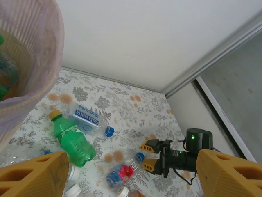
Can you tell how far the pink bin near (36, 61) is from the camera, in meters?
About 0.225 m from the camera.

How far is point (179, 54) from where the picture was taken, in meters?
0.811 m from the camera.

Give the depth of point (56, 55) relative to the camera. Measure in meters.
Point (56, 55) sits about 0.172 m away.

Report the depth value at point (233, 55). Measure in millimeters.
Roughly 829 mm.

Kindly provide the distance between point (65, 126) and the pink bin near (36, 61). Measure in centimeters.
Close to 21.8 cm.

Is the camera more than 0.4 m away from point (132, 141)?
Yes

